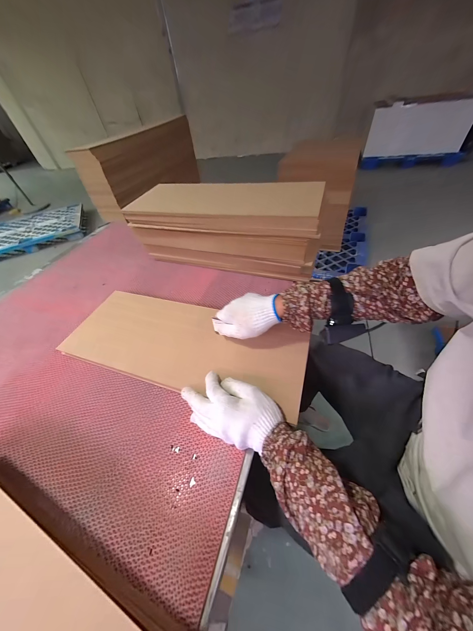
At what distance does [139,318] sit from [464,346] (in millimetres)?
583

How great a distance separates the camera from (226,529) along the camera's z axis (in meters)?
0.29

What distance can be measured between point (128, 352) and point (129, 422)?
138 millimetres

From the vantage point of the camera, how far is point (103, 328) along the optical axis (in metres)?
0.51

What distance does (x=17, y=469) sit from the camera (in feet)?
1.18

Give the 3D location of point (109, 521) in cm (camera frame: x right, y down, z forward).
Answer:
(-17.9, 29.0, 30.4)

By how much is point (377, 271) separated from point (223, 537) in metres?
0.44

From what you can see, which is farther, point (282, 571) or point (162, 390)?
point (282, 571)

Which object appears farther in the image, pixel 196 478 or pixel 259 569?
pixel 259 569

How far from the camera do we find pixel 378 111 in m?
1.67

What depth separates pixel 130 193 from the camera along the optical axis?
1211 mm

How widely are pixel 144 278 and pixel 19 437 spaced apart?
451 millimetres

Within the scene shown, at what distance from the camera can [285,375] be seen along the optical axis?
38.8 centimetres

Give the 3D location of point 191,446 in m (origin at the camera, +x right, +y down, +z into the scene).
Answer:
(-0.074, 0.216, 0.356)

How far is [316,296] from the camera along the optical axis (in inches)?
14.21

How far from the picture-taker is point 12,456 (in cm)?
37.2

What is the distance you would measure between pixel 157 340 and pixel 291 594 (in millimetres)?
943

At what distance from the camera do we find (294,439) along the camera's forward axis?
0.29m

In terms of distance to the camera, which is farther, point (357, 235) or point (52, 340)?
point (357, 235)

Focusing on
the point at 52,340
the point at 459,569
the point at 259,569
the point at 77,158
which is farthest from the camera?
the point at 77,158

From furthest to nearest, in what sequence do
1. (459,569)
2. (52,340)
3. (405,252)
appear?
(405,252) → (52,340) → (459,569)

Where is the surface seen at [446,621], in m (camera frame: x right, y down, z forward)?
(0.177, 0.258, 0.182)

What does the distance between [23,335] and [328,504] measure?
2.408 ft
